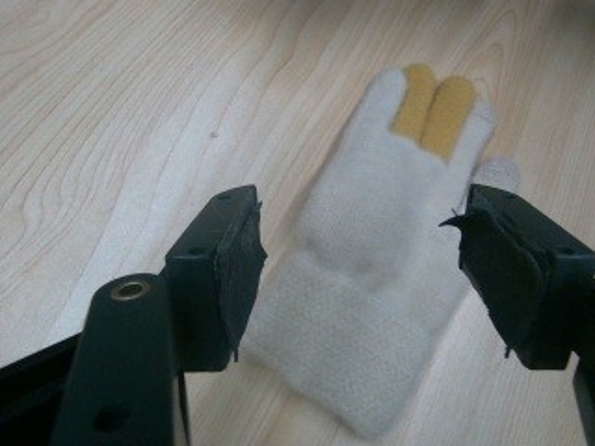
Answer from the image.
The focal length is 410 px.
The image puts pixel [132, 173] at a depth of eight inches.
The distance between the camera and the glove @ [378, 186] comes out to seven inches.
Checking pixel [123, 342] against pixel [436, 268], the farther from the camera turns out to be pixel [436, 268].
